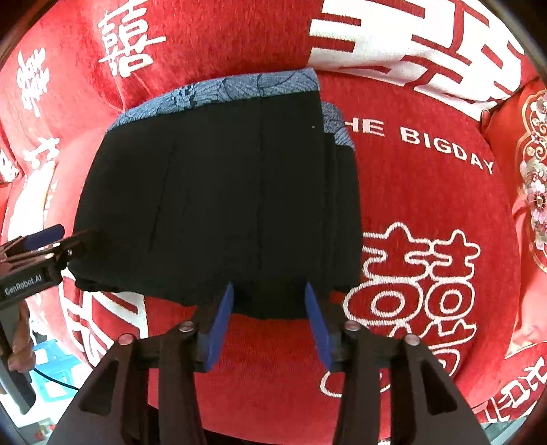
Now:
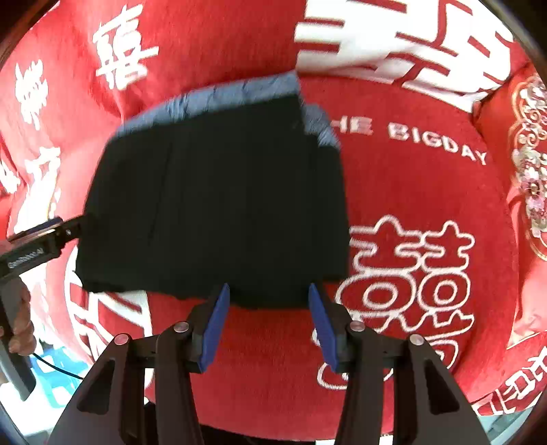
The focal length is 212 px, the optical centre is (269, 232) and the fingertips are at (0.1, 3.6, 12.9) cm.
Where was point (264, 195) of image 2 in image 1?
[276, 196]
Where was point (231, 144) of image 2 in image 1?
[241, 139]
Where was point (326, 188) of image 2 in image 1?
[341, 191]
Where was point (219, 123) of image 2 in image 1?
[229, 117]
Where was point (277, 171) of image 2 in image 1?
[291, 171]
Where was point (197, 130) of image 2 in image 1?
[204, 124]
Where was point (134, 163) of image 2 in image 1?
[135, 155]
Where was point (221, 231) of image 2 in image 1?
[228, 234]
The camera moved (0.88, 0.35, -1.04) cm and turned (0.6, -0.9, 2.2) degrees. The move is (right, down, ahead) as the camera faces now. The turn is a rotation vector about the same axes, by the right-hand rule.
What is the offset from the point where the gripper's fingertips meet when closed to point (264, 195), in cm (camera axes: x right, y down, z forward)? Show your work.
In image 1: (276, 196)
Lens distortion: small
Without the rotation = (276, 196) rotated by (-0.6, 0.9, -2.2) degrees = (278, 198)
Disparity in x = 278 - 264 = 14 px
Pixels from centre = 278 - 269 = 9 px
Depth = (focal length · move right - pixels from centre · move ahead) / disparity = (212 · 0.88 - 9 · (-1.04)) / 14 = (186.56 - (-9.36)) / 14 = 195.92 / 14 = 14.0 cm
Right of the camera = (x - centre x) · depth / focal length = (264 - 269) · 14.0 / 212 = -0.3 cm
Down from the camera = (y - centre y) · depth / focal length = (195 - 232) · 14.0 / 212 = -2.4 cm
Offset = (right, down, depth) - fingertips = (-0.3, -2.4, 14.0) - (0.1, 3.6, 12.9) = (-0.4, -6.0, 1.1) cm
Would the fingertips close on that exact spot? no
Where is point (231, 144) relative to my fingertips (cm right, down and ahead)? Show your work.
In image 1: (241, 139)
Lens distortion: small
Without the rotation = (241, 139) rotated by (-0.6, 0.9, -2.2) degrees = (241, 143)
Disparity in x = 241 - 231 = 10 px
Pixels from centre = 241 - 269 = -28 px
Depth = (focal length · move right - pixels from centre · move ahead) / disparity = (212 · 0.88 - (-28) · (-1.04)) / 10 = (186.56 - 29.12) / 10 = 157.44 / 10 = 15.7 cm
Right of the camera ≈ -3.1 cm
Down from the camera ≈ -7.1 cm
Offset = (right, down, depth) - fingertips = (-3.1, -7.1, 15.7) - (0.1, 3.6, 12.9) = (-3.2, -10.7, 2.8) cm
Would the fingertips close on that exact spot? no
